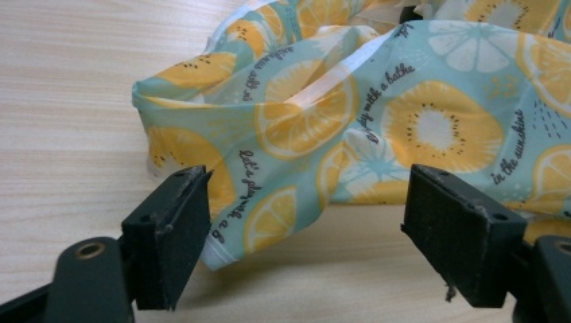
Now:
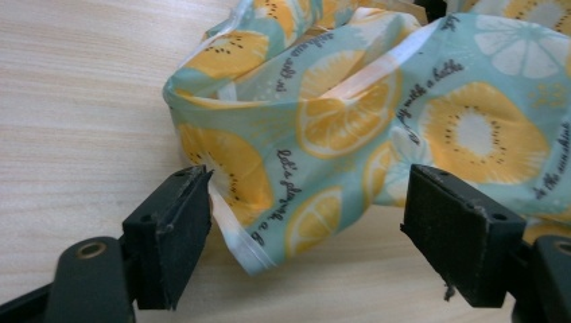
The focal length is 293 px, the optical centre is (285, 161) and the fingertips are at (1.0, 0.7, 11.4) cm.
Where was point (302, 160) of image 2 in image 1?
[264, 160]
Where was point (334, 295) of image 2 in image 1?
[314, 294]
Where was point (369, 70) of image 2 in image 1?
[326, 78]
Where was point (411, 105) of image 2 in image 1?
[371, 109]
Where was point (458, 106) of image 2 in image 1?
[416, 105]
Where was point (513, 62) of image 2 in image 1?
[466, 59]
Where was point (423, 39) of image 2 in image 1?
[376, 47]
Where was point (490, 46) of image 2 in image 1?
[444, 47]
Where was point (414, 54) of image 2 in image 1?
[365, 62]
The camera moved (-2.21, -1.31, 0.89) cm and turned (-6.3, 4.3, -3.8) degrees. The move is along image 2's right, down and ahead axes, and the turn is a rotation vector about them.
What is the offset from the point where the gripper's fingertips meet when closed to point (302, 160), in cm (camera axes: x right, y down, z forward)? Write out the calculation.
Match in image 1: (264, 160)
Lens distortion: small
With the camera's turn undone = (264, 160) rotated by (6.3, -4.3, 3.8) degrees = (243, 125)
Disparity in x = 243 - 302 = -59 px
Pixels from centre = 243 - 285 = -42 px
Depth = (focal length * move right - pixels from centre * move ahead) / disparity = (293 * (-2.21) - (-42) * 0.89) / (-59) = (-647.53 - (-37.38)) / (-59) = -610.15 / (-59) = 10.3 cm
Right of the camera = (x - centre x) * depth / focal length = (302 - 285) * 10.3 / 293 = 0.6 cm
Down from the camera = (y - centre y) * depth / focal length = (160 - 161) * 10.3 / 293 = 0.0 cm
From the fingertips = (right, down, depth) - fingertips = (0.6, 0.0, 10.3) - (1.0, 0.7, 11.4) = (-0.4, -0.7, -1.1) cm
Between the fingers? maybe
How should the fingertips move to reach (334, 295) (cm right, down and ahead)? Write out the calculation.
Match in image 1: (314, 294)
Lens distortion: small
With the camera's turn undone = (314, 294) rotated by (6.3, -4.3, 3.8) degrees = (284, 257)
Disparity in x = 284 - 334 = -50 px
Pixels from centre = 284 - 285 = -1 px
Depth = (focal length * move right - pixels from centre * move ahead) / disparity = (293 * (-2.21) - (-1) * 0.89) / (-50) = (-647.53 - (-0.89)) / (-50) = -646.64 / (-50) = 12.9 cm
Right of the camera = (x - centre x) * depth / focal length = (334 - 285) * 12.9 / 293 = 2.2 cm
Down from the camera = (y - centre y) * depth / focal length = (295 - 161) * 12.9 / 293 = 5.9 cm
From the fingertips = (right, down, depth) - fingertips = (2.2, 5.9, 12.9) - (1.0, 0.7, 11.4) = (1.2, 5.2, 1.5) cm
Between the fingers? no
